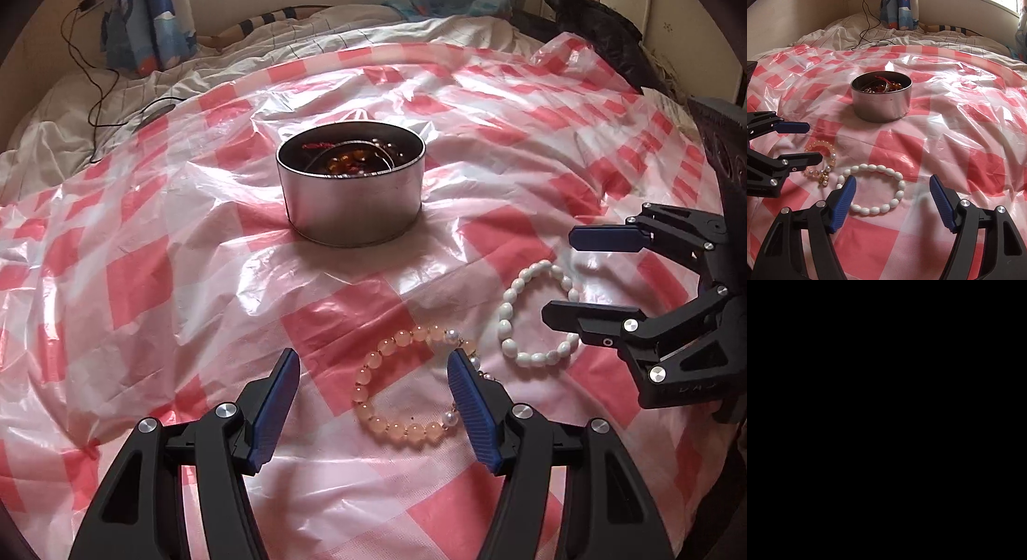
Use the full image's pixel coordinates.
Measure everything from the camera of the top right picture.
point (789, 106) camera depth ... 9.8 inches
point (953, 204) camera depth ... 2.8 inches
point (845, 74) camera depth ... 10.9 inches
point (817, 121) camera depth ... 7.6 inches
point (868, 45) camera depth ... 20.5 inches
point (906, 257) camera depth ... 2.9 inches
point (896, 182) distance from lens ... 5.0 inches
